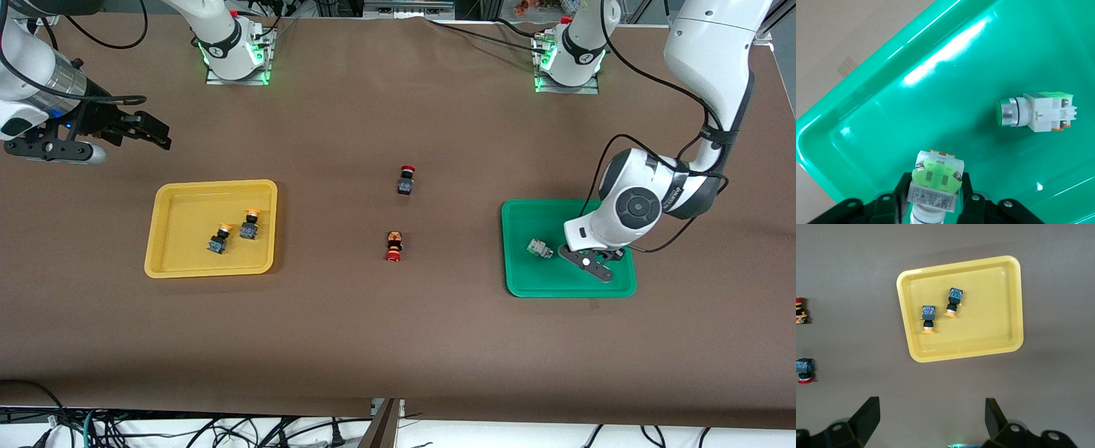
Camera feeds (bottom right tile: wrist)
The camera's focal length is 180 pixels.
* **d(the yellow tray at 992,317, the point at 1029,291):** 12 centimetres
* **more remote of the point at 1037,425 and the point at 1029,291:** The point at 1037,425
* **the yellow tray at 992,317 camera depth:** 53 centimetres
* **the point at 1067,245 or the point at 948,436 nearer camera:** The point at 1067,245
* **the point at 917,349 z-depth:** 55 centimetres
